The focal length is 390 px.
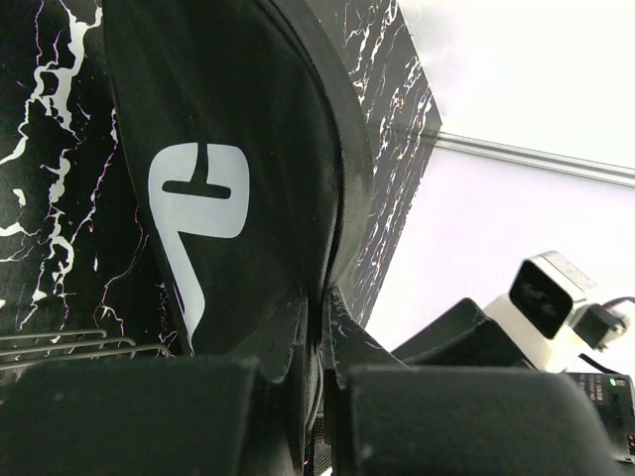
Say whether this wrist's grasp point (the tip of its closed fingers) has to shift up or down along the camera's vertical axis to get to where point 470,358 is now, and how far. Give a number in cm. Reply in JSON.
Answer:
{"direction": "down", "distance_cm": 5.7}

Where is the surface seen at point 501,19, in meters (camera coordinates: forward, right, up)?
(0.478, 0.228, 0.278)

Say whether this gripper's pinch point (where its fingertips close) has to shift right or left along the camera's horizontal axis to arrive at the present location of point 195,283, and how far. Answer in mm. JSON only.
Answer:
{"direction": "left", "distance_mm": 58}

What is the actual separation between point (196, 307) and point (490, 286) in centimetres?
75.4

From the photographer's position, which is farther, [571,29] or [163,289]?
[571,29]

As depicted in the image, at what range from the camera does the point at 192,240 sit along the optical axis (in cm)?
18.5

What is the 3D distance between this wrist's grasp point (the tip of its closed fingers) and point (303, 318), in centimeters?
4.4

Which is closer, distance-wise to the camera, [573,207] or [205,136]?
[205,136]

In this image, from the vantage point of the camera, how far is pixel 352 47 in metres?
0.46

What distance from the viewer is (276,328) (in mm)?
97

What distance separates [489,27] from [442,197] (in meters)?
0.43

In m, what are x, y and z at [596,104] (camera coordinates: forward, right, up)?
(0.569, 0.413, 0.204)

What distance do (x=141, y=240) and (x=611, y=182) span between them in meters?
0.84

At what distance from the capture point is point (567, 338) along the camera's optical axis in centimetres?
23.2

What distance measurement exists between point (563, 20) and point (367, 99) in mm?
240

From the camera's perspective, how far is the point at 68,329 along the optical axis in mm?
276

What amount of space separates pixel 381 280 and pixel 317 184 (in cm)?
73.2

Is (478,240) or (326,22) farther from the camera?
(478,240)

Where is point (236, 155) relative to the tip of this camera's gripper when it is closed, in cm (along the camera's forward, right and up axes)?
(0.7, -3.1, 5.4)

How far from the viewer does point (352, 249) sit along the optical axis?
5.37 inches

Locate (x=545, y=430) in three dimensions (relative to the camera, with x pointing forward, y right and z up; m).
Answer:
(0.030, 0.018, -0.015)

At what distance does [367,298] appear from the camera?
79.5 cm

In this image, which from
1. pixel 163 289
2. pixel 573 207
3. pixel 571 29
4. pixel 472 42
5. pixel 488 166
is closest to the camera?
pixel 163 289

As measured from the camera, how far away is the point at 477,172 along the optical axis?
86.0cm

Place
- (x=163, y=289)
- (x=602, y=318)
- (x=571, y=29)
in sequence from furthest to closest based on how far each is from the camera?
(x=571, y=29) → (x=163, y=289) → (x=602, y=318)

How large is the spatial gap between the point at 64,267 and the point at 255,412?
0.28 meters

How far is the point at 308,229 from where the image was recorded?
0.13 meters
